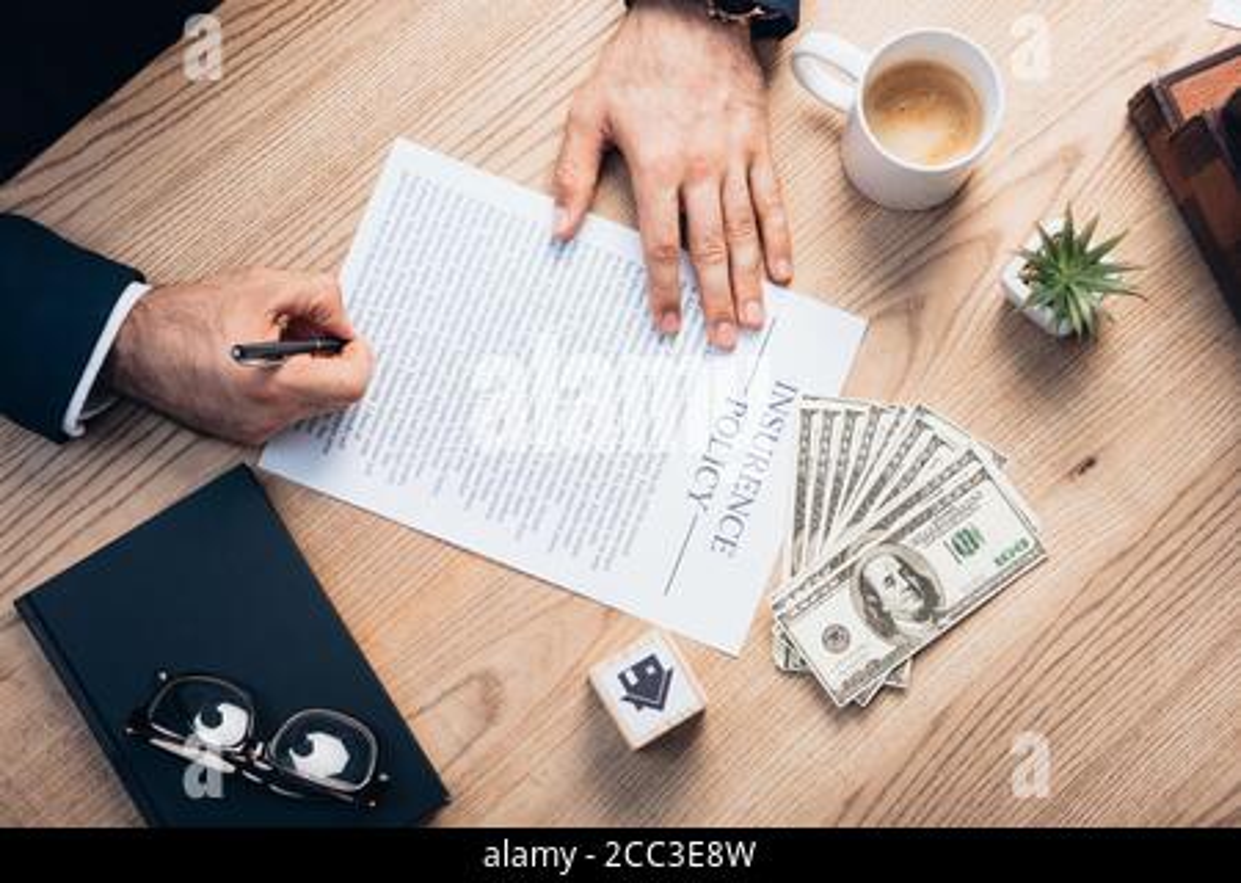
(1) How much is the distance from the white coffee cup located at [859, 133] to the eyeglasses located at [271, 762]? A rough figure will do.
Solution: 48 cm
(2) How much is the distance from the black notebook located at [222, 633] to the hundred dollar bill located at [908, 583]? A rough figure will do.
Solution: 39 cm
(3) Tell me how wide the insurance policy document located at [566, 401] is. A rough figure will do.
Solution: 20 cm
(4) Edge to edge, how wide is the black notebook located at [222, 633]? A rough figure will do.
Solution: 17 cm
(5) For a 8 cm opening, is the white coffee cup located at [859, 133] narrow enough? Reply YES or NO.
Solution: NO
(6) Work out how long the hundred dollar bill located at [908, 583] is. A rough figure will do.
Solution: 15 cm
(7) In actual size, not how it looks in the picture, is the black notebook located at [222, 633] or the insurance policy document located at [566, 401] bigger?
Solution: the insurance policy document
